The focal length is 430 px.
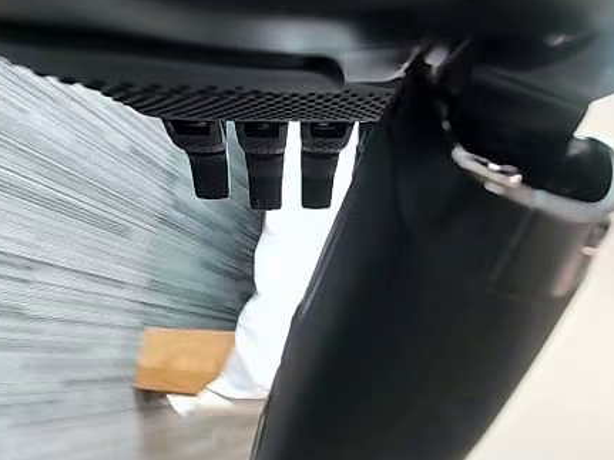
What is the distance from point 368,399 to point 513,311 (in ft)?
0.087

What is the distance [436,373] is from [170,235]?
114.2 centimetres

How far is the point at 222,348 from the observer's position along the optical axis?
0.965 meters

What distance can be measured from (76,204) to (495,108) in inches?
36.48

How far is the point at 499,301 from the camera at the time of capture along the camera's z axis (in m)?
0.061

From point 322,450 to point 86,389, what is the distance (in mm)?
964

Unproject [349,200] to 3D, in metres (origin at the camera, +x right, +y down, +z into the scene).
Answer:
(0.007, -0.005, 0.074)

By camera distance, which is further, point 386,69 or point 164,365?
point 164,365

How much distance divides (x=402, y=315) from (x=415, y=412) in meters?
0.017

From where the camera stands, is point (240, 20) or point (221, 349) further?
point (221, 349)

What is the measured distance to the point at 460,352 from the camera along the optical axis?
0.214 feet

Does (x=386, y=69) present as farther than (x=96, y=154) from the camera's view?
No

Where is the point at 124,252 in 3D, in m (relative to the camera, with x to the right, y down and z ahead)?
(-0.413, 0.051, 0.979)

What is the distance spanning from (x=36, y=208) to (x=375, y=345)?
859mm

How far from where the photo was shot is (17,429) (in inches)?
29.40

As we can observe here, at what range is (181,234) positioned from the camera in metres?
1.188

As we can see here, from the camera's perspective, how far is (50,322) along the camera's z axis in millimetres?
803

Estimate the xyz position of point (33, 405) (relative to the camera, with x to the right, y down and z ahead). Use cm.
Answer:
(-48.0, 30.6, 77.4)

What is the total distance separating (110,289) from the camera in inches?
37.04

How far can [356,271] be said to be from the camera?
0.069 meters

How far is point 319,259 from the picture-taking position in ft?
0.261
